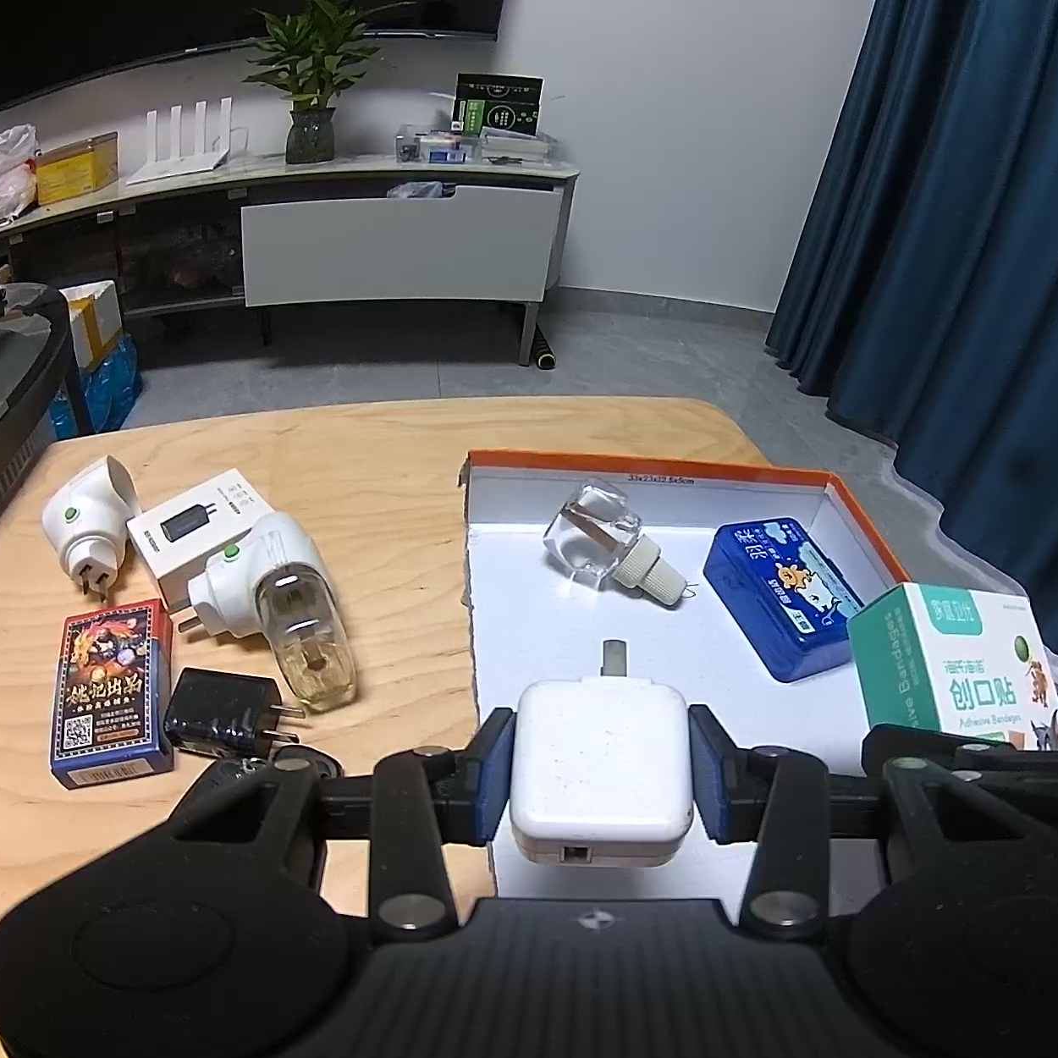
**Suppose a person claims the white square plastic charger seen at x=600, y=773 is closer to the lens than the black plug adapter seen at x=222, y=712. Is that person right or wrong?**
Right.

**Pulling the small white carton seen at x=197, y=528 to centre it in the picture: is the leading edge its right or left side?**
Right.

**Sweeping your eyes across from the right edge, would the black plug adapter seen at x=222, y=712 be seen after or before the midpoint?**
After.

**If the robot turned its wrist camera as little as possible so that the blue rectangular tin seen at x=778, y=597 just slipped out of view, would it turn left or right?**
Left.

**Nudge the white square plastic charger seen at x=600, y=773 a little rightward in the picture: are the dark card pack seen at x=108, y=678 and the white square plastic charger seen at x=600, y=773 then further apart or closer together?**
Further apart.

